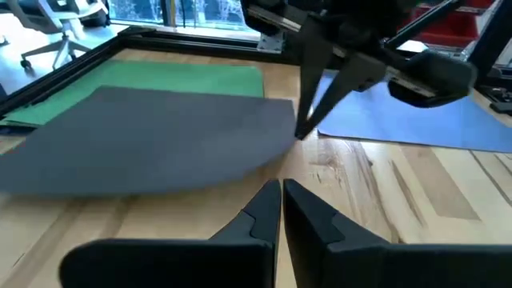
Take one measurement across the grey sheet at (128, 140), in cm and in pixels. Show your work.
Physical size: about 31.1 cm
Opposite edges: (25, 140), (294, 140)
Apparent size = 294 - 25 = 269 px
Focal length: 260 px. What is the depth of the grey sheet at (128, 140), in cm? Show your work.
Distance = focal length * physical size / apparent size = 260 * 31.1 / 269 = 30.1 cm
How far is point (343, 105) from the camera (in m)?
0.42
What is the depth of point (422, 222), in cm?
25.0
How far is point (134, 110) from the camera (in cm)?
35.2
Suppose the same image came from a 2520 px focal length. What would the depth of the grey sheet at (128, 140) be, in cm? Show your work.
Distance = focal length * physical size / apparent size = 2520 * 31.1 / 269 = 291.3 cm
